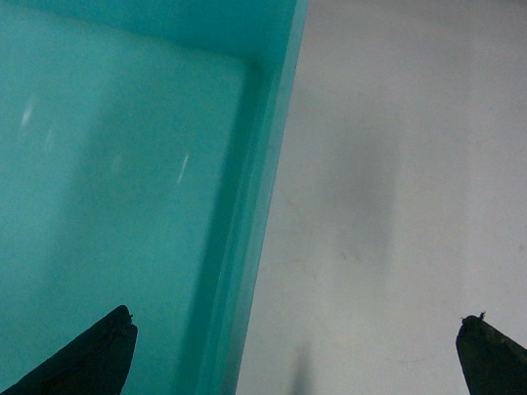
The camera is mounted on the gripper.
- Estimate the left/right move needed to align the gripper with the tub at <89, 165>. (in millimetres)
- Roughly 104 millimetres left.
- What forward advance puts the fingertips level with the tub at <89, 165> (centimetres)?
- Looks like 12.3 centimetres.
